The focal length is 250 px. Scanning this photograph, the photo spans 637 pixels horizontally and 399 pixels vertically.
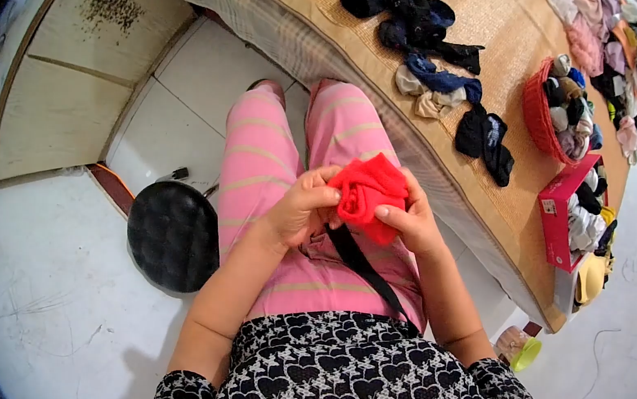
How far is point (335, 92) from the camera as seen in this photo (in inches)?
16.11

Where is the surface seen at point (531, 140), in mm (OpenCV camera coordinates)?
(541, -155, 460)

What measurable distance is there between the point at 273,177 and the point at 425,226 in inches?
9.23

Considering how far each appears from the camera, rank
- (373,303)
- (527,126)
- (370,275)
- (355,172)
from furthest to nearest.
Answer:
1. (527,126)
2. (370,275)
3. (373,303)
4. (355,172)

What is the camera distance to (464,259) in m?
1.013

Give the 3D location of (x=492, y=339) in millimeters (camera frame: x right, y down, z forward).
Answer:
(1040, 855, 1081)

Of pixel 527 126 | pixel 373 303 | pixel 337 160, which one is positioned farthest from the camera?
pixel 527 126

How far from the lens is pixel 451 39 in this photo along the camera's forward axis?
1.375ft

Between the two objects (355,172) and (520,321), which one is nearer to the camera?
(355,172)

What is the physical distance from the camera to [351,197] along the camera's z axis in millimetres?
279

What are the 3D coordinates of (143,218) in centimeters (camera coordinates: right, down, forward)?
(-48.7, 5.0, 57.4)

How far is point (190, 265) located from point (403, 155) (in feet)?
1.971

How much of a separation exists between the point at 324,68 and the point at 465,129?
1.016 ft

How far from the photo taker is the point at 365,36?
39.7cm

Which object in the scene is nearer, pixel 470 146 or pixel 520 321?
pixel 470 146

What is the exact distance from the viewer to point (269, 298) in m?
0.327

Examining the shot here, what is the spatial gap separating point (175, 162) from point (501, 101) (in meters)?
1.044

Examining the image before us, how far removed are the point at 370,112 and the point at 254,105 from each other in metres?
0.202

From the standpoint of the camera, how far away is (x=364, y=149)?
1.301 ft

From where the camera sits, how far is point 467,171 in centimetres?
45.3

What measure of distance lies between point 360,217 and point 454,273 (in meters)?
0.174

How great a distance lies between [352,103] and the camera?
0.403 metres

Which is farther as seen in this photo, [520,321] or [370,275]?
[520,321]
